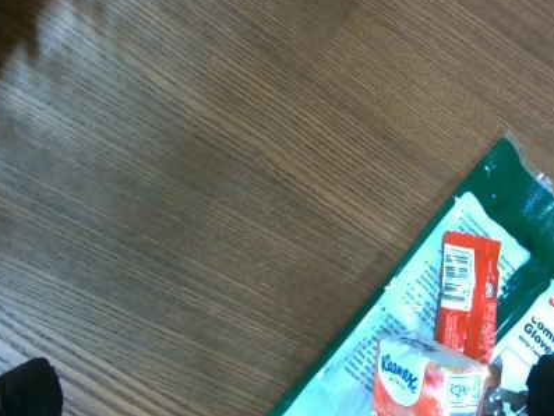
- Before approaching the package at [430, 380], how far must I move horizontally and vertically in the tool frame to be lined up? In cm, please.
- right 5.6 centimetres and down 6.9 centimetres
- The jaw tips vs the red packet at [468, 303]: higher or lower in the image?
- lower
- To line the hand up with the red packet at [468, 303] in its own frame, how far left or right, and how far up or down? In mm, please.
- right 86 millimetres and down 65 millimetres
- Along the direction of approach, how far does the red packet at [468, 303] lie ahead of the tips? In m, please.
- 0.117 metres
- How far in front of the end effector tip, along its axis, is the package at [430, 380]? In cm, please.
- 6.9 centimetres
